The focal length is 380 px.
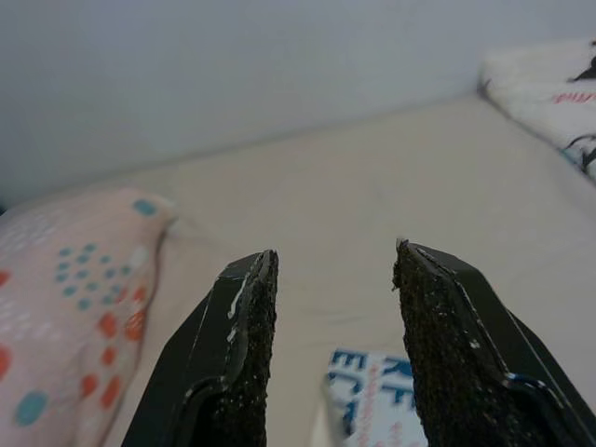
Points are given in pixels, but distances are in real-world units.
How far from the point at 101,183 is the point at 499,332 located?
1.04m

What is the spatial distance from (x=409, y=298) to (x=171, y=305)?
550 millimetres

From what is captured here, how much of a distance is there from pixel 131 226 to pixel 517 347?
0.62 meters

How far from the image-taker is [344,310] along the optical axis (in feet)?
1.67

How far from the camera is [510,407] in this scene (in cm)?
5.9

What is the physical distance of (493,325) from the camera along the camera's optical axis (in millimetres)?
65

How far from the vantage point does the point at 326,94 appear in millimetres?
913

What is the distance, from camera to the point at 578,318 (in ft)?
1.43

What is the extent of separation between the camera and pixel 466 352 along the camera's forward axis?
65mm

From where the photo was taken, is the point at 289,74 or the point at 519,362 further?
the point at 289,74

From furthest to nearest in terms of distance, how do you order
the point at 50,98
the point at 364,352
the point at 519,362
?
the point at 50,98, the point at 364,352, the point at 519,362

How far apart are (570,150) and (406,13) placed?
451mm

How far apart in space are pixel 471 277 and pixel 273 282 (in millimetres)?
49

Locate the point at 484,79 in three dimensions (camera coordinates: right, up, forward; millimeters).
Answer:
(443, 350, 911)

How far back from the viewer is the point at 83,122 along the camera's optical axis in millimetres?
888

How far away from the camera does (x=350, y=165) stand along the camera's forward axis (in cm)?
79.9

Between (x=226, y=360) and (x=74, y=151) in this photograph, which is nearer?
(x=226, y=360)

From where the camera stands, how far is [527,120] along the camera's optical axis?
2.534 ft

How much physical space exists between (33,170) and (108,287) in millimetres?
643

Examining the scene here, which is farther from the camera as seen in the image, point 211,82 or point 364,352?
point 211,82

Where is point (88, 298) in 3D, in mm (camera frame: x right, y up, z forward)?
(-263, -92, 468)

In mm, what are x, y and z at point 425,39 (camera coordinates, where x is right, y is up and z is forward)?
(286, 426, 870)

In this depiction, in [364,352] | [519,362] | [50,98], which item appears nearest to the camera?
[519,362]
